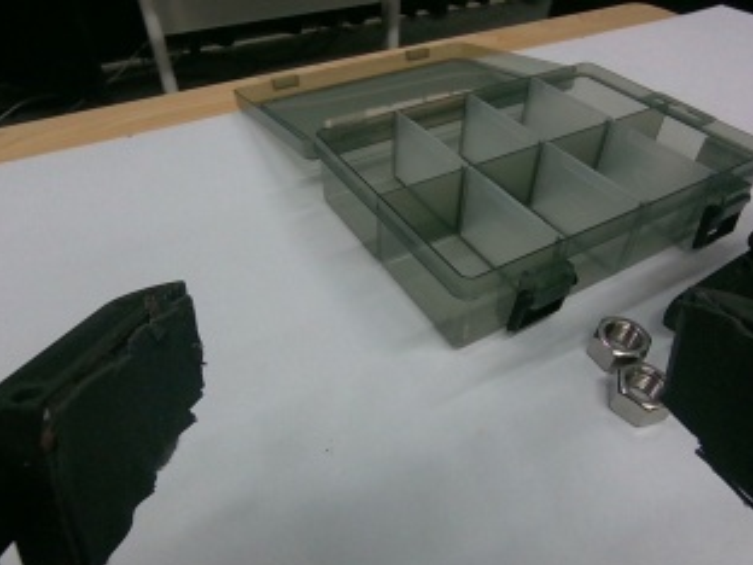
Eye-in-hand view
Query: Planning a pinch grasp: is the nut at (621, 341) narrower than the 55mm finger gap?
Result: yep
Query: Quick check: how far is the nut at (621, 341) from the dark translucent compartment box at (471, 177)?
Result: 97mm
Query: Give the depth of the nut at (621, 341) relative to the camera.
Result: 209mm
